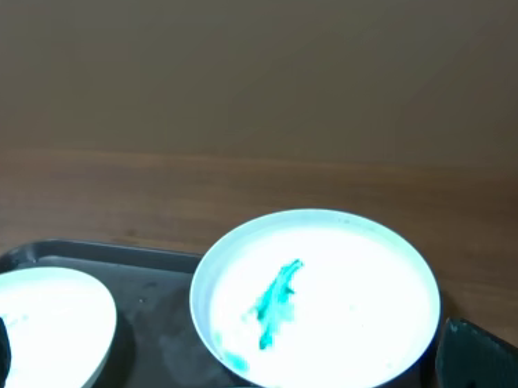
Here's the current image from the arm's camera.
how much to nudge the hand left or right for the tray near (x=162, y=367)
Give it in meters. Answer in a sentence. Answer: I need to move sideways to line up with the tray near (x=162, y=367), and the move is 0.045 m left.
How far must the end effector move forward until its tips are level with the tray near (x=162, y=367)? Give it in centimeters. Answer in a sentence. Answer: The approach depth from the fingertips to the tray near (x=162, y=367) is about 16.2 cm.
